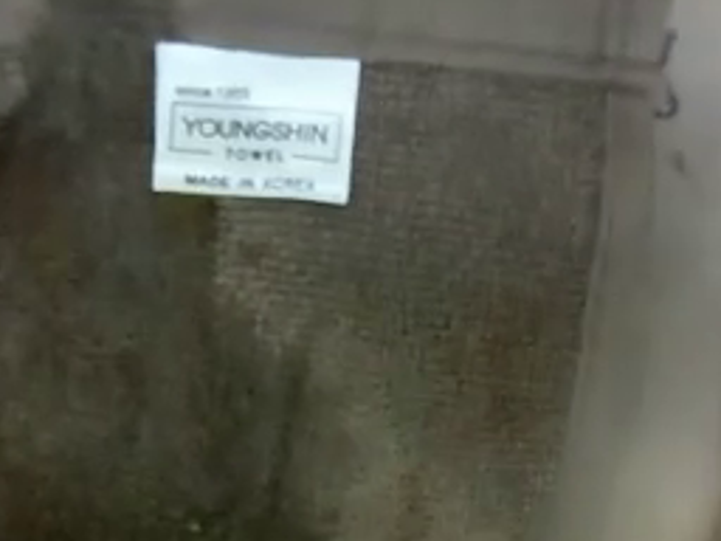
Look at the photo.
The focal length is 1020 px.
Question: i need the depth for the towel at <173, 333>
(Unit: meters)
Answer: 0.168 metres

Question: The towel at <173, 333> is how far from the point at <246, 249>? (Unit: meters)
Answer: 0.019 metres

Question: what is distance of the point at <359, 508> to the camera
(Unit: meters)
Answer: 0.176 metres

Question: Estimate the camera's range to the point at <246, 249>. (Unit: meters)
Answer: 0.164 metres

